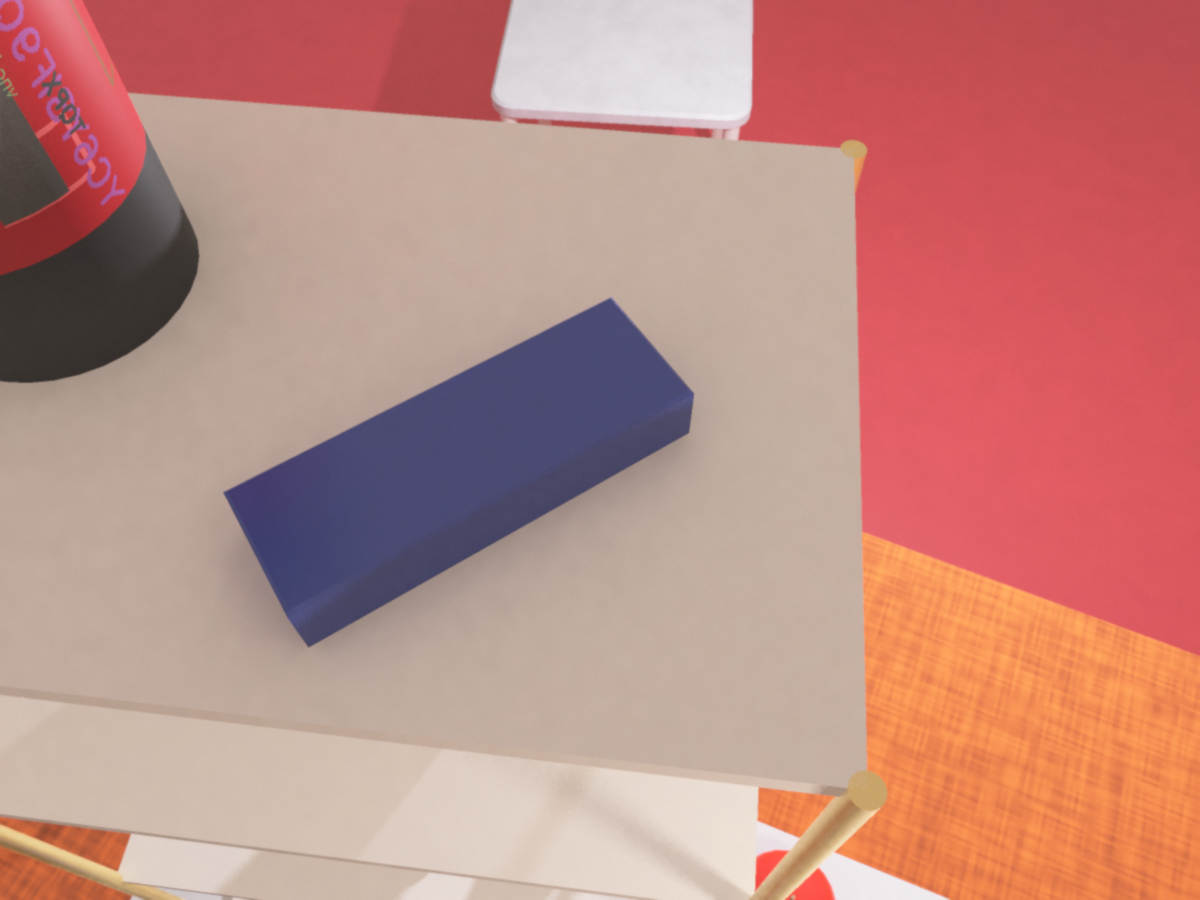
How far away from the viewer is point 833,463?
25.1 cm

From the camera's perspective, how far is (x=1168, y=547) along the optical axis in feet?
5.662

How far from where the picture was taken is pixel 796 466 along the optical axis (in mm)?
251

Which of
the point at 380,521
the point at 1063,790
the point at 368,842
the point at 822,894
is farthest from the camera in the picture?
the point at 1063,790

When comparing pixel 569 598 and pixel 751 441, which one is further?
pixel 751 441

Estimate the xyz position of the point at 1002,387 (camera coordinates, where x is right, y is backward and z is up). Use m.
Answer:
(0.774, -1.908, 0.120)

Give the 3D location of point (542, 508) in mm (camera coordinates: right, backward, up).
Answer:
(-14, -240, -14)

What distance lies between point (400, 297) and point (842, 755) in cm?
16.8

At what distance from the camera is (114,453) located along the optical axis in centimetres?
25.4

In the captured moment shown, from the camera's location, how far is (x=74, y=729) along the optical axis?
0.407 meters

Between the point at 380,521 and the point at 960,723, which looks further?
the point at 960,723

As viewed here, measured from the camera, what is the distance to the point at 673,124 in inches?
65.31

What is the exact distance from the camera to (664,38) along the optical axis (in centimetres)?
174.8

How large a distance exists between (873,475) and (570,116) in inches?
32.63

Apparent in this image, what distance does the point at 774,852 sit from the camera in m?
0.697

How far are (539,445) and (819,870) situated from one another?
568mm

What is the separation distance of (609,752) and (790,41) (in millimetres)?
2548
